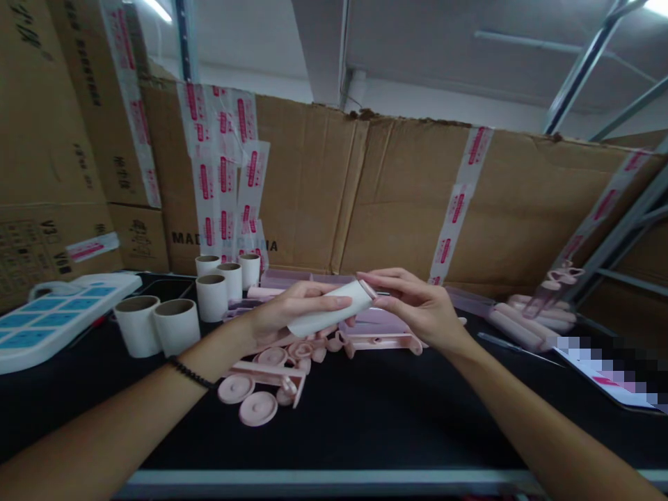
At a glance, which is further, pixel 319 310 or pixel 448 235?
pixel 448 235

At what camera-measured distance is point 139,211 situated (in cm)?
47.7

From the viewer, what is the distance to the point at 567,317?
1.513ft

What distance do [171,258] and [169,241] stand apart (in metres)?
0.062

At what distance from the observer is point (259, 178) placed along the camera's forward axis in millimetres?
457

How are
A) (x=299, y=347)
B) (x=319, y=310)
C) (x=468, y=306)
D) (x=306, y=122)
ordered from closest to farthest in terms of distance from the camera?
1. (x=319, y=310)
2. (x=299, y=347)
3. (x=306, y=122)
4. (x=468, y=306)

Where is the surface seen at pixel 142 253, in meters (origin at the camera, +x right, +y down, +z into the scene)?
(-0.434, 0.009, 0.525)

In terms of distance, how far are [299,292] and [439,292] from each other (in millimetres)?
156

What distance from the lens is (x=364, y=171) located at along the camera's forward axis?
46.3 cm

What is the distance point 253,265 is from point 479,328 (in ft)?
1.714

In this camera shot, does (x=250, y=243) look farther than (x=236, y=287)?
Yes

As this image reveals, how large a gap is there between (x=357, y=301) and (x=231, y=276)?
28.8 cm

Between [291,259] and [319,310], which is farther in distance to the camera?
[291,259]

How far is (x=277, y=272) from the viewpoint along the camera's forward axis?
1.819 ft

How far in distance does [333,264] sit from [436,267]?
263 mm

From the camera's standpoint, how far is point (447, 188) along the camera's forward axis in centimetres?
48.2

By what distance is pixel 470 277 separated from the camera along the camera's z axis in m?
0.597

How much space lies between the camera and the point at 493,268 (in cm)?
58.6

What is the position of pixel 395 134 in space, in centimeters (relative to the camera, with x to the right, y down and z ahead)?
(11.7, -28.9, 42.8)

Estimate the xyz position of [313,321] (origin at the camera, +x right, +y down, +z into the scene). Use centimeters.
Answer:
(-2.2, 10.2, 24.4)

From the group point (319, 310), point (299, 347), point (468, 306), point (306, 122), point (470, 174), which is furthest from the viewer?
point (468, 306)

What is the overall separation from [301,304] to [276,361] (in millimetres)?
161

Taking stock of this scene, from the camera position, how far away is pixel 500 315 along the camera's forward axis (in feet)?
1.552
